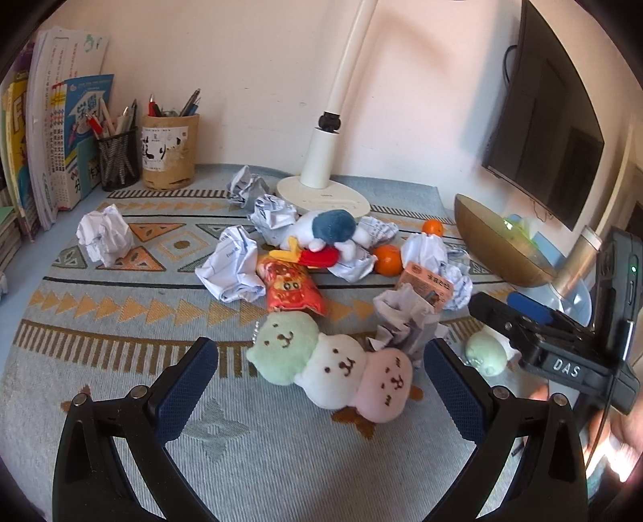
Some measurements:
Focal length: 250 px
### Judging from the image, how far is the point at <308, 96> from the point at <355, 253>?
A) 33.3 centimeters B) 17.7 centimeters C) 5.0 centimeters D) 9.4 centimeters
A)

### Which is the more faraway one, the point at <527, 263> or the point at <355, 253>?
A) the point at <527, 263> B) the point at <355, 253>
A)

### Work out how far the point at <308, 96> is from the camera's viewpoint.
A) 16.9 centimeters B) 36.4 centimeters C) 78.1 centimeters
B)

